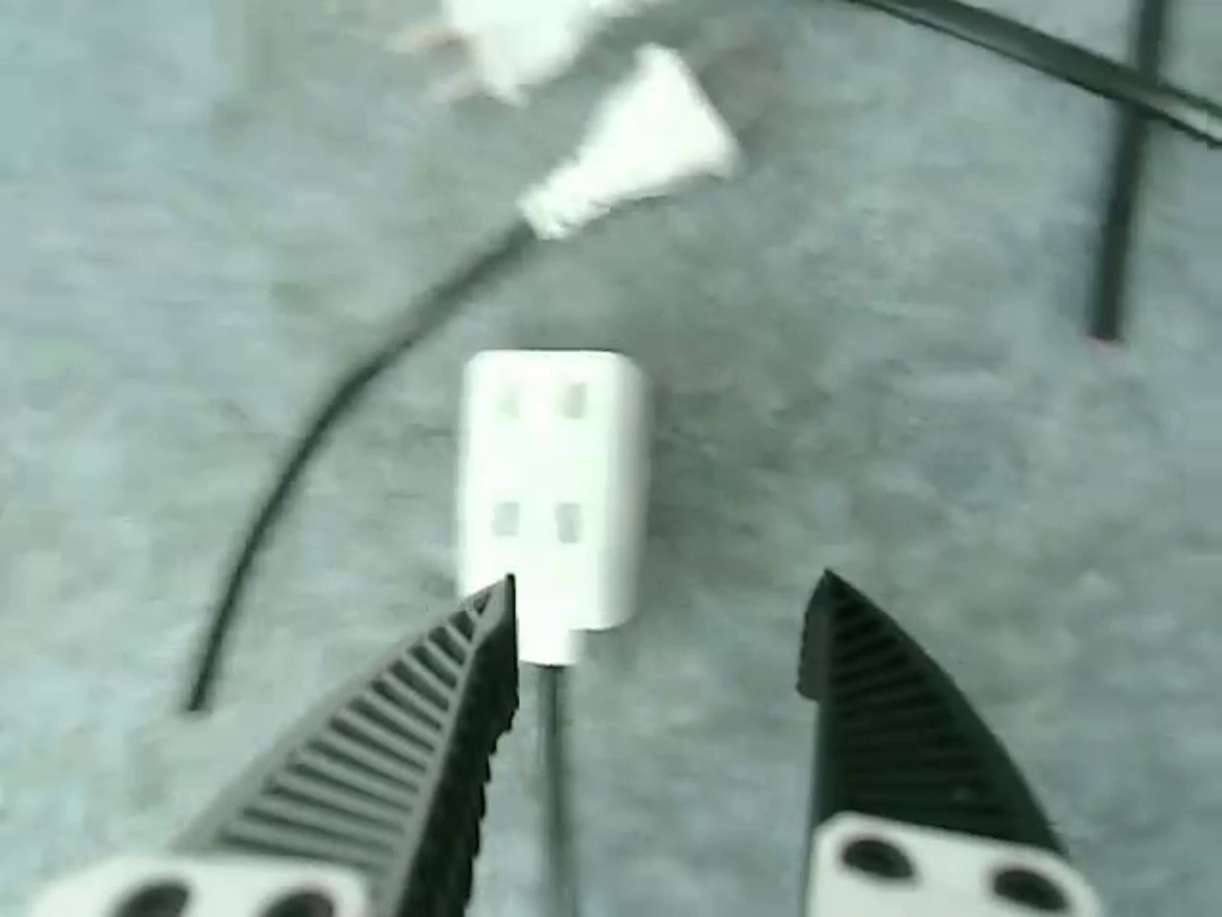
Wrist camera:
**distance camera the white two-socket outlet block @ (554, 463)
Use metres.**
Somewhere near 0.153 m.

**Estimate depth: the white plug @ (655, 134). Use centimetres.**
The white plug @ (655, 134) sits about 16.0 cm away.

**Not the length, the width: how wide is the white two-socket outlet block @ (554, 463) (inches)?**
I'd estimate 1.3 in.

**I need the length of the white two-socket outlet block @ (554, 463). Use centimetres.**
It's 5.5 cm long.

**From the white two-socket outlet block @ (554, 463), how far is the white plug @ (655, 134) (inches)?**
About 2.5 in, straight-line.

